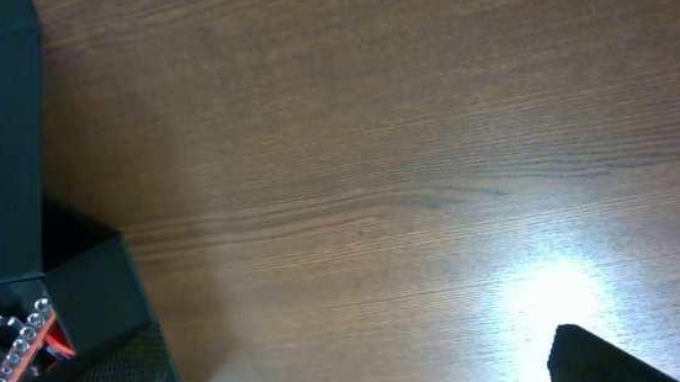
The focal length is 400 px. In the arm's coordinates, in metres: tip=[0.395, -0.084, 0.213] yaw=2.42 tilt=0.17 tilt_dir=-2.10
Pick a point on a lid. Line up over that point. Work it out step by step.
Lid: pixel (4, 32)
Spot straight below the gripper: (368, 167)
Gap right in the image ≈ -0.266 m
Gap up in the image ≈ 0.100 m
Image right, in the arm's axes = (cos(yaw), sin(yaw)) = (cos(2.42), sin(2.42)) = (-0.751, 0.661)
Image up, in the arm's axes = (-sin(yaw), cos(yaw)) = (-0.661, -0.751)
Move = gap right × image right + gap up × image up = -0.266 × (-0.751, 0.661) + 0.100 × (-0.661, -0.751) = (0.134, -0.251) m
New position = tip + move = (0.395, -0.084) + (0.134, -0.251) = (0.529, -0.335) m
Length of the move = √(0.134² + (-0.251)²) = 0.285 m
Lined up before moving (within 0.02 m)? 0.285 ≥ 0.02, so no
